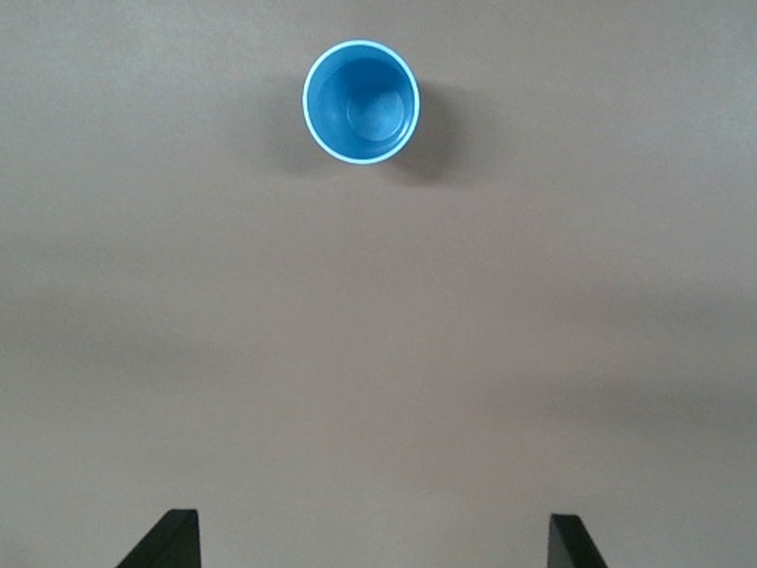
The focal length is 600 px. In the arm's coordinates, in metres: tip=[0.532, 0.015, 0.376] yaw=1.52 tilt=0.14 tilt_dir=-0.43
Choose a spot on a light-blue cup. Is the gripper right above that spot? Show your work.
Light-blue cup: pixel (361, 103)
Going straight down, the gripper lands at: (423, 272)
Error right in the image ~ -0.050 m
Error up in the image ~ 0.144 m
Image right, in the arm's axes = (cos(yaw), sin(yaw)) = (cos(1.52), sin(1.52)) = (0.051, 0.999)
Image up, in the arm's axes = (-sin(yaw), cos(yaw)) = (-0.999, 0.051)
Move = error right * image right + error up * image up = -0.050 * (0.051, 0.999) + 0.144 * (-0.999, 0.051) = (-0.146, -0.043) m
Goal = tip + move = (0.532, 0.015) + (-0.146, -0.043) = (0.386, -0.028) m
Length of the move = sqrt((-0.146)**2 + (-0.043)**2) = 0.152 m
Lined up (within 0.02 m)? 0.152 >= 0.02, so no
